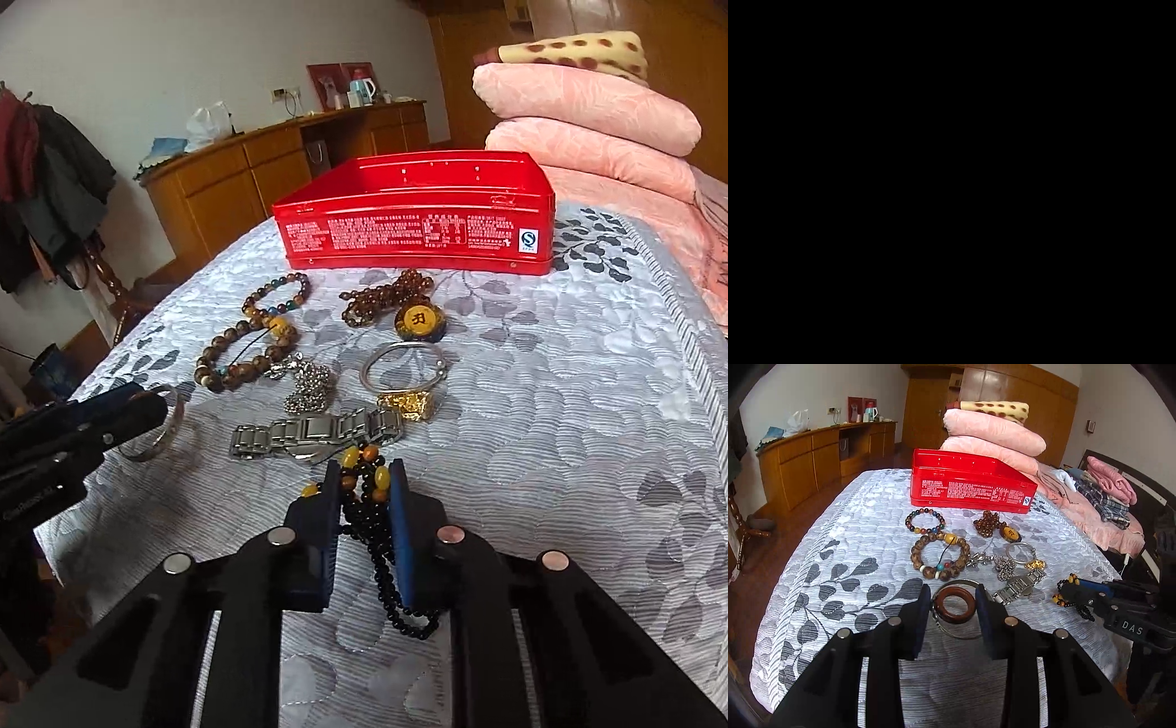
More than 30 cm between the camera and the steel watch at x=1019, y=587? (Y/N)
N
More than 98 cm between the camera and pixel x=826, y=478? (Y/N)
Y
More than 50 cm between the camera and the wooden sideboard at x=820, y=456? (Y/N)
Y
